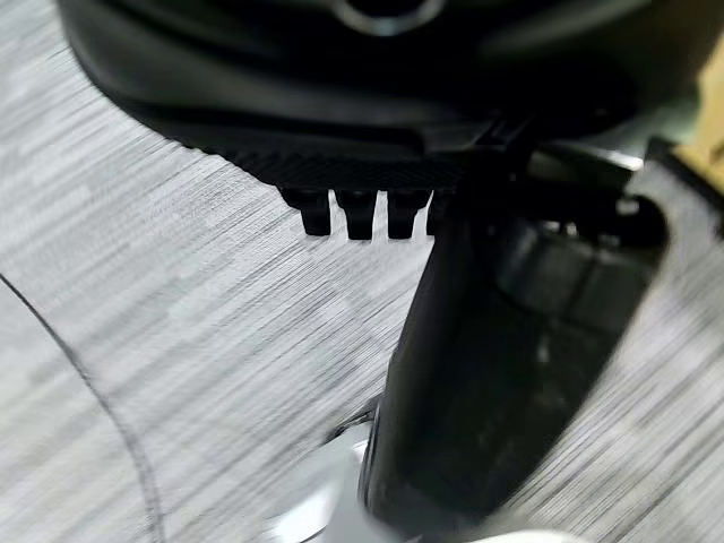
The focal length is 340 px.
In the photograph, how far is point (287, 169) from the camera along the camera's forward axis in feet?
0.202

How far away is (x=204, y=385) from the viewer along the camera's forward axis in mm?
620

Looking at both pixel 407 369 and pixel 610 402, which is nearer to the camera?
pixel 407 369

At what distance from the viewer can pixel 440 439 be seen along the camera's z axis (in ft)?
0.224

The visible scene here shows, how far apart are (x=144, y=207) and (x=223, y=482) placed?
583 millimetres

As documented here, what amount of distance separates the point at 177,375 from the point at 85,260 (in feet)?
1.083

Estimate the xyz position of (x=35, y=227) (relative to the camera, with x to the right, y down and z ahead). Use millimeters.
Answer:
(-750, -124, 739)

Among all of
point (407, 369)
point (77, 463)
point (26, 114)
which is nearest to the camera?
point (407, 369)

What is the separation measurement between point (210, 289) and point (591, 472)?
0.756 meters

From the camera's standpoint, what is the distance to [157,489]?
1.865 feet

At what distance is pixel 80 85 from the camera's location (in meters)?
0.894

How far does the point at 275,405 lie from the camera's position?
1.980 feet

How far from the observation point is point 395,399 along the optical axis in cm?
7.2

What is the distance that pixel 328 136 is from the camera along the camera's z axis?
4.8 cm

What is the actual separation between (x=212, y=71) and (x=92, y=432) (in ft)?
2.613

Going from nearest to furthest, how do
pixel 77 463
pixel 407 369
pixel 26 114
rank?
1. pixel 407 369
2. pixel 77 463
3. pixel 26 114

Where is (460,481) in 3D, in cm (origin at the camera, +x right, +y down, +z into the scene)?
(1.7, 4.1, 7.3)

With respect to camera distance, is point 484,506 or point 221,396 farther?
point 221,396

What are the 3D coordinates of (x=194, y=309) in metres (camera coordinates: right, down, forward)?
(-0.361, 0.047, 0.666)

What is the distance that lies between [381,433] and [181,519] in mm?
666

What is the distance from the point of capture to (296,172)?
0.209 ft

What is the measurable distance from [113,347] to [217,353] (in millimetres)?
202

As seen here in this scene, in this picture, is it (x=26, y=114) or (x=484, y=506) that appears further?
(x=26, y=114)
